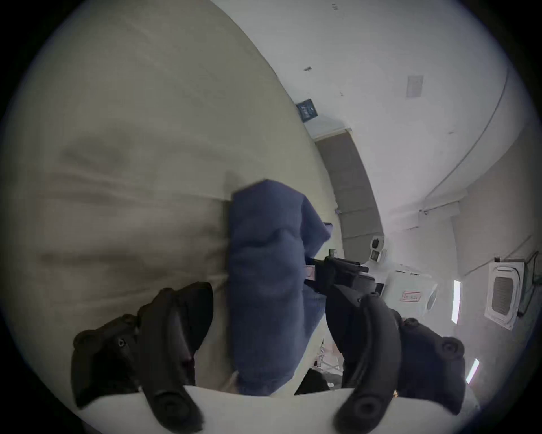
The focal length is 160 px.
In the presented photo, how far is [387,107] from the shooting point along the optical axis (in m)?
0.833

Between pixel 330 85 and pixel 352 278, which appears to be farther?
pixel 330 85

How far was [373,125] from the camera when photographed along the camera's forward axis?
41.17 inches

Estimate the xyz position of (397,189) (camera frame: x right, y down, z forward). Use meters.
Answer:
(2.334, -0.528, 2.336)

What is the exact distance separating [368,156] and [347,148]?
704 millimetres

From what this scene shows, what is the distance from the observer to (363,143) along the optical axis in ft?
4.191

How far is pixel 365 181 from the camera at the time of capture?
0.916 m

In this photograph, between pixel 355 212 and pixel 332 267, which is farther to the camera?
pixel 355 212

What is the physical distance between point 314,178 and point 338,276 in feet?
1.571

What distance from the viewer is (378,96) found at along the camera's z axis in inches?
29.69

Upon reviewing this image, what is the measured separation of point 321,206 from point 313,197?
0.110m

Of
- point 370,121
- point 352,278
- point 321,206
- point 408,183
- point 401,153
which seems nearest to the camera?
point 352,278

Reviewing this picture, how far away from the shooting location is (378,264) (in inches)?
7.18

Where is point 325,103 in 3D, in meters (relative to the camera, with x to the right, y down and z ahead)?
(0.372, -0.789, 0.881)

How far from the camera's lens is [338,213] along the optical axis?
913 mm

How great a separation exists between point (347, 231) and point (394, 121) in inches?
43.96

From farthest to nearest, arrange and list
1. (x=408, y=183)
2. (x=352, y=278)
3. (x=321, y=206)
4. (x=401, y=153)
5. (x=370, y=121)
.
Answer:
(x=408, y=183), (x=401, y=153), (x=370, y=121), (x=321, y=206), (x=352, y=278)

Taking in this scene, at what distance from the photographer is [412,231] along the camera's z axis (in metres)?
3.946

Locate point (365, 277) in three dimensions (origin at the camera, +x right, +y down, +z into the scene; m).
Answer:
(0.116, 0.074, 0.167)

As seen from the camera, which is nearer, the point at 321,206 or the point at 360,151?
the point at 321,206

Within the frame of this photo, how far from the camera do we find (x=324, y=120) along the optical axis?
1039 millimetres

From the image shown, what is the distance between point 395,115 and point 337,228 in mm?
1148

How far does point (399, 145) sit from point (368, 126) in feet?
1.942
